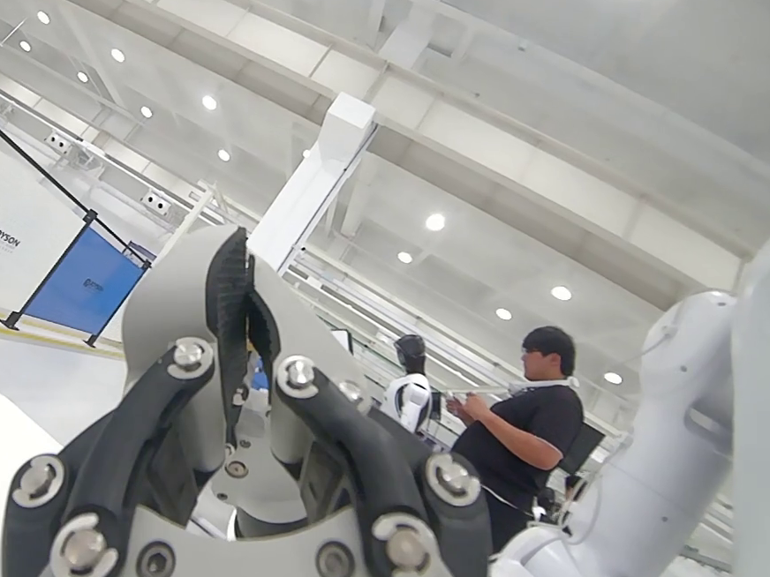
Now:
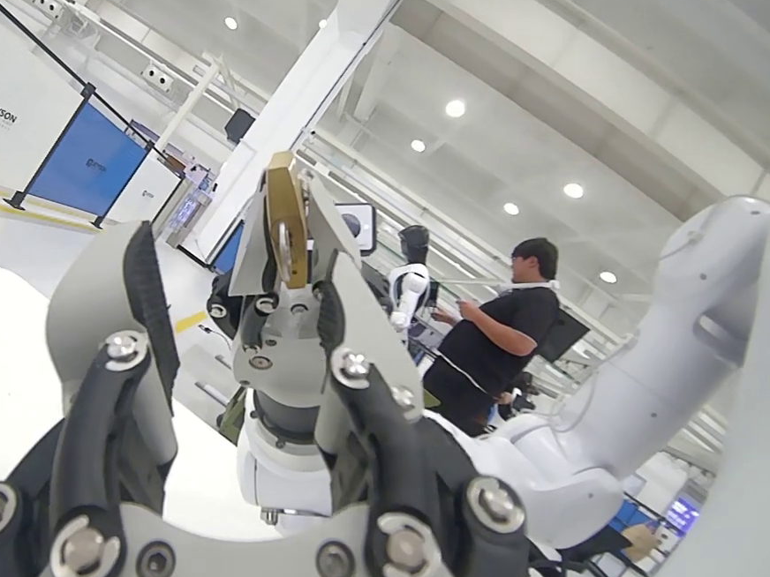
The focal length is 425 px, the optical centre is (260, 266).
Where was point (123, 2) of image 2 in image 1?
[126, 139]
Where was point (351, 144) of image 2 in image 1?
[340, 258]
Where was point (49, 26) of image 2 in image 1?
[57, 160]
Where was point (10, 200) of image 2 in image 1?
[5, 321]
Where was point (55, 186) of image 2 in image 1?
[51, 306]
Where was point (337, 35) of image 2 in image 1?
[320, 163]
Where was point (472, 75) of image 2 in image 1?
[447, 192]
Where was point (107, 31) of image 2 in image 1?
[111, 164]
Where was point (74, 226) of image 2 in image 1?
[68, 345]
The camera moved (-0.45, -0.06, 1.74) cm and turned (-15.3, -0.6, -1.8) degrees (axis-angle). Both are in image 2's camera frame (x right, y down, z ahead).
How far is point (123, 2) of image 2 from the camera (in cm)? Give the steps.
In image 1: (126, 139)
Lens distortion: too large to triangulate
Depth by eye ≈ 584.0 cm
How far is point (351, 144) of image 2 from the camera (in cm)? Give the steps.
In image 1: (340, 258)
Lens distortion: small
Corrected for the turn = (340, 258) rotated by (15.3, 0.6, 1.8) degrees = (350, 144)
Parallax in x = 350 - 351 = -1 px, too small to triangulate
Depth by eye ≈ 607.5 cm
